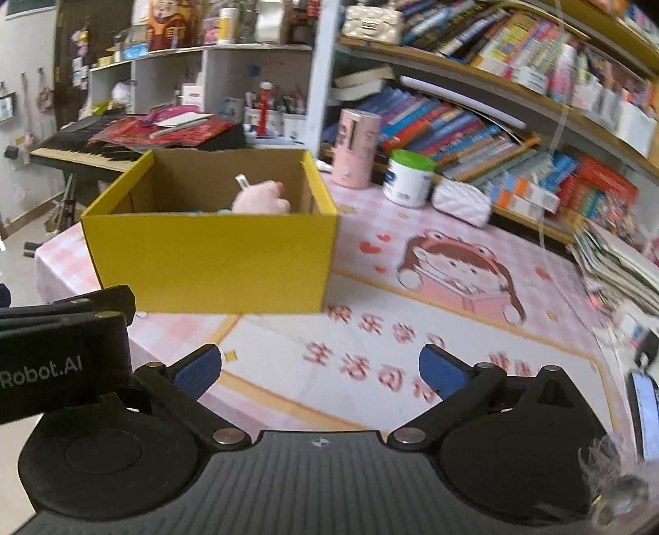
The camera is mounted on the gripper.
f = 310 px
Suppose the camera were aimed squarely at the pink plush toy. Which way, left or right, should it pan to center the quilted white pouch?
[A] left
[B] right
[B] right
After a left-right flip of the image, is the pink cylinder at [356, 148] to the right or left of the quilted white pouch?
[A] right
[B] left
[A] right
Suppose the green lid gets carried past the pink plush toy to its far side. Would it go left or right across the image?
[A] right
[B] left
[B] left
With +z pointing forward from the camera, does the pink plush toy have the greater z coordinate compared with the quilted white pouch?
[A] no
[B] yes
[A] no
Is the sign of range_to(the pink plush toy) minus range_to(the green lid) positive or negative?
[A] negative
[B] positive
[A] negative
